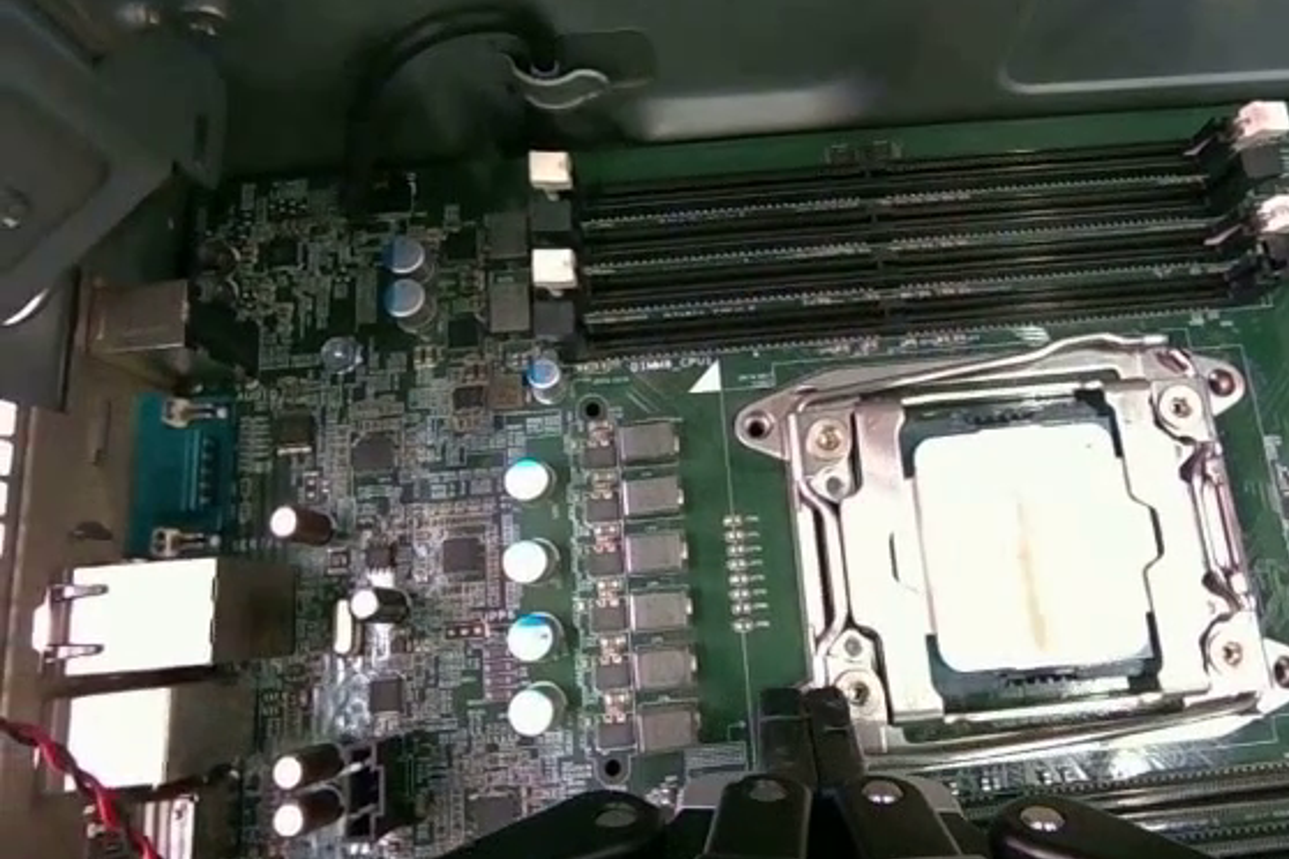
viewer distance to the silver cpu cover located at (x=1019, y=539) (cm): 16.7
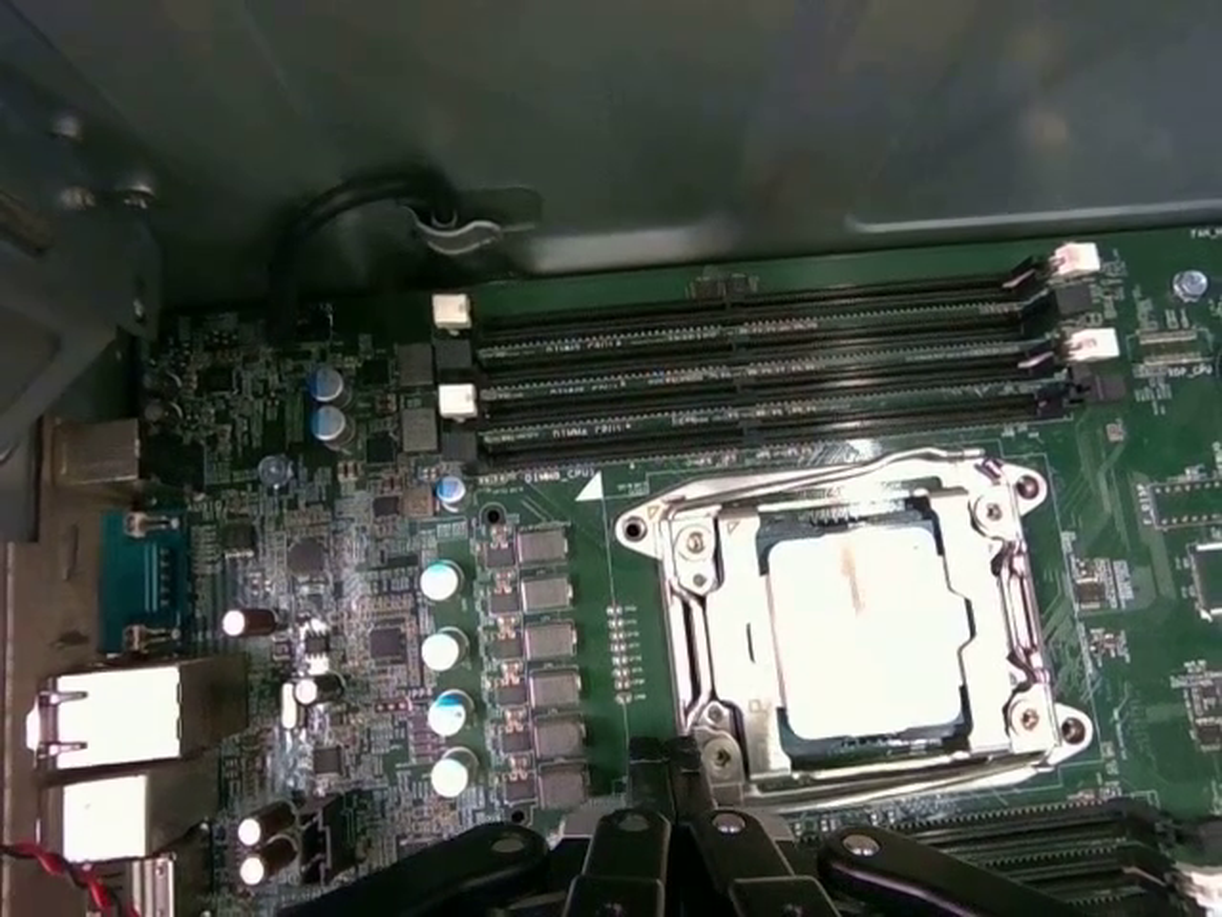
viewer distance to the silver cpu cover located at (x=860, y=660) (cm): 16.4
